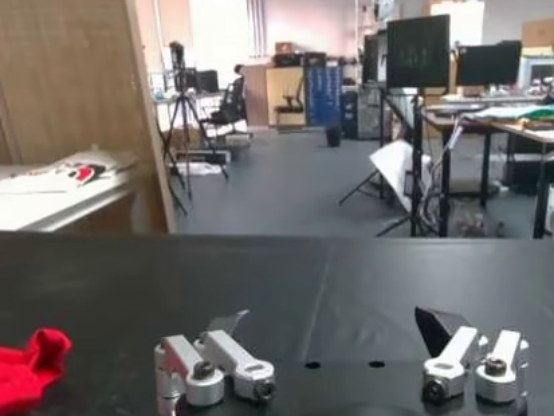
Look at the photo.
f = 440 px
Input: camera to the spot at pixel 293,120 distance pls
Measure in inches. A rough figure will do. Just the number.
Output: 279
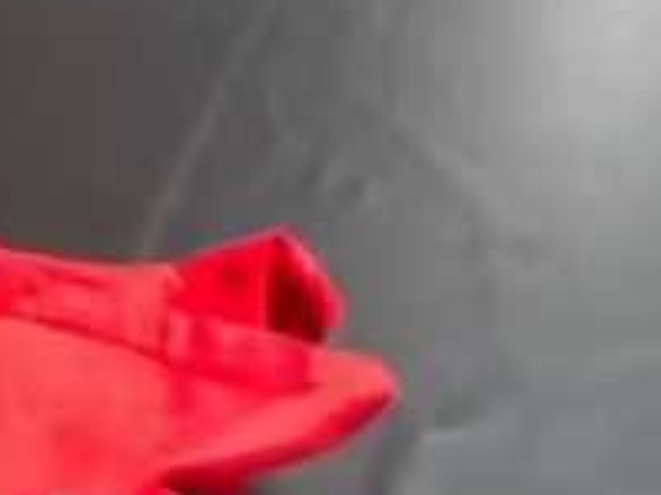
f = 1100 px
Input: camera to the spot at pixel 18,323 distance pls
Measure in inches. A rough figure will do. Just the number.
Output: 11
